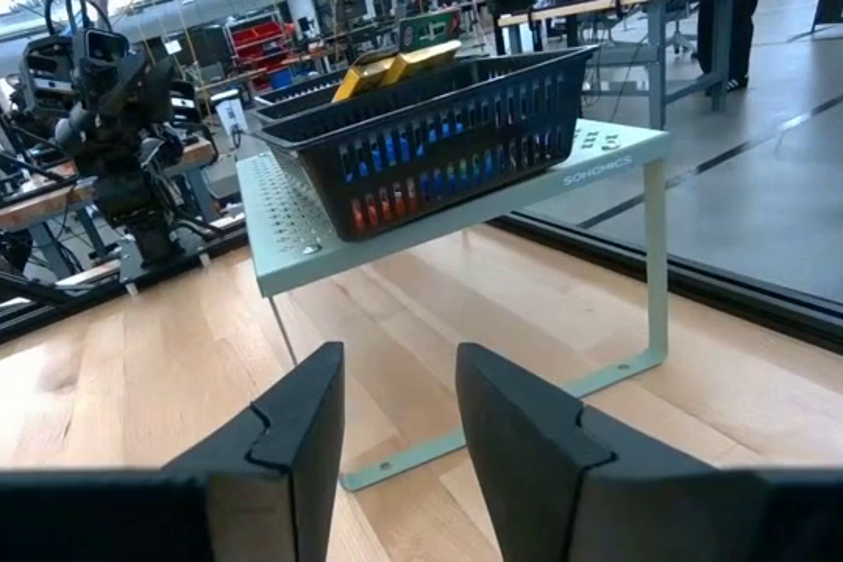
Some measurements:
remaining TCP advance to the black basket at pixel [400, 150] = 13.3 cm
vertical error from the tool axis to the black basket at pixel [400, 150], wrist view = 3.0 cm up
